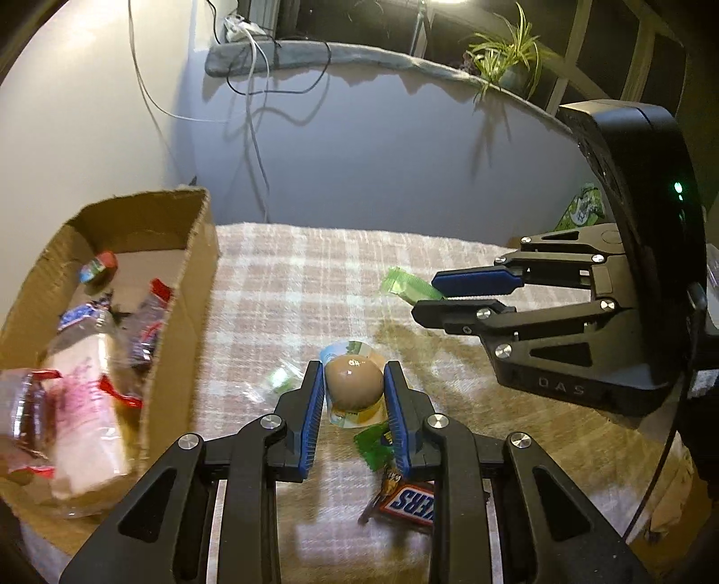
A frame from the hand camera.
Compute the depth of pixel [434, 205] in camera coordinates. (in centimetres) Roughly 70.5 cm
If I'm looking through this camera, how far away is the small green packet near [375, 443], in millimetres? Roughly 149 mm
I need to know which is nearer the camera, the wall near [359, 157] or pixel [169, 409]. Pixel [169, 409]
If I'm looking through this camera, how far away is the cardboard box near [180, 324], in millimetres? Roughly 131 mm
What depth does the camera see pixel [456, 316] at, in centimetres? Roughly 13.7 cm
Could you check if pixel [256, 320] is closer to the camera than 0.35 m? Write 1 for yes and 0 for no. 1
